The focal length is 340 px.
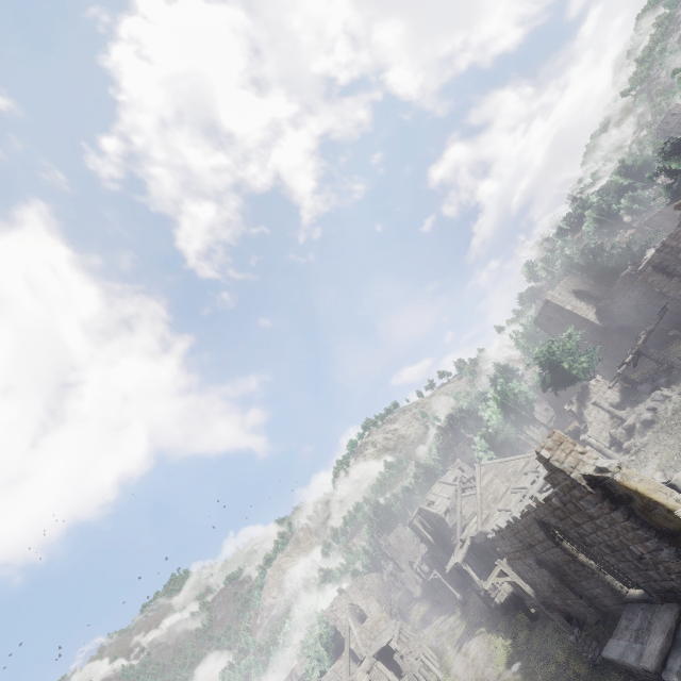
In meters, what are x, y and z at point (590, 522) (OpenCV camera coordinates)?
(9.24, 6.76, 12.61)

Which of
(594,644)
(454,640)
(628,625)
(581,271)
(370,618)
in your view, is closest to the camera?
(628,625)

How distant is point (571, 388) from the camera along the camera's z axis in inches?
1647

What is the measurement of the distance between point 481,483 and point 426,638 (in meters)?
32.2

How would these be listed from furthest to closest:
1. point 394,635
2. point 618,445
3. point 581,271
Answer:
point 581,271 → point 394,635 → point 618,445

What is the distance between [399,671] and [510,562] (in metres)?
20.9

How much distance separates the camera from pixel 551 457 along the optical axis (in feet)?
38.8

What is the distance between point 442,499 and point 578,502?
125 ft

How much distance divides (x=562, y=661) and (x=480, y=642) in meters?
14.9

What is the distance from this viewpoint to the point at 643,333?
23797 mm

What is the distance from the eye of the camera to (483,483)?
29.4m

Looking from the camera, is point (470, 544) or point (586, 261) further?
point (586, 261)

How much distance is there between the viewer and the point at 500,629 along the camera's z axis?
25.7 meters

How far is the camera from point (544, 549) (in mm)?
16438

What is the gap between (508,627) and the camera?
25344 mm

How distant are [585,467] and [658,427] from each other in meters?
15.6

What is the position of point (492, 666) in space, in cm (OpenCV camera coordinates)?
(959, 2062, 2153)

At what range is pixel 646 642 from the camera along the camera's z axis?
11781 mm

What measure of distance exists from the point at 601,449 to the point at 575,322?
17.4 metres

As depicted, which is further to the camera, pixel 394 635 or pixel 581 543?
pixel 394 635

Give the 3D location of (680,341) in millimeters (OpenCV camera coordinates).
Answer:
(27972, 44, 28016)

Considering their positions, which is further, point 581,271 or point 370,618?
point 370,618

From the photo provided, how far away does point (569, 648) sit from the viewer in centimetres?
1552
